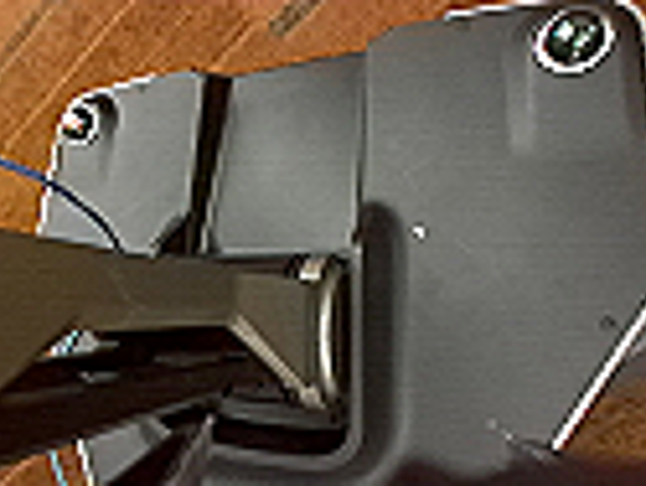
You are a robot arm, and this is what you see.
more distant of pixel (178, 183) / pixel (364, 188): pixel (178, 183)
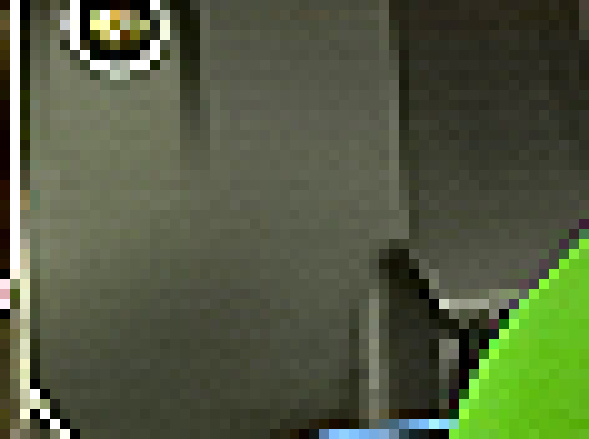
more distant of pixel (174, 64) / pixel (424, 224): pixel (424, 224)
